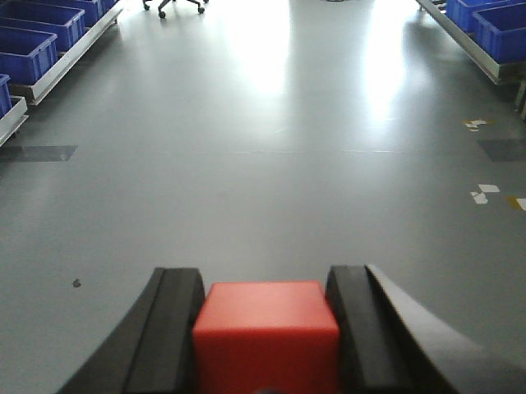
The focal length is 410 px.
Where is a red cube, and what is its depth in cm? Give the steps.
Pixel: (265, 334)
Endpoints: (193, 337), (338, 337)
Apparent span = 338 - 193 = 145 px
Real span ~ 3.3 cm
Depth = focal length * real span / apparent span = 410 * 3.3 / 145 = 9.3 cm
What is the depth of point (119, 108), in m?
2.305
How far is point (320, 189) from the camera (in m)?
1.682
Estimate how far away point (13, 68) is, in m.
2.000
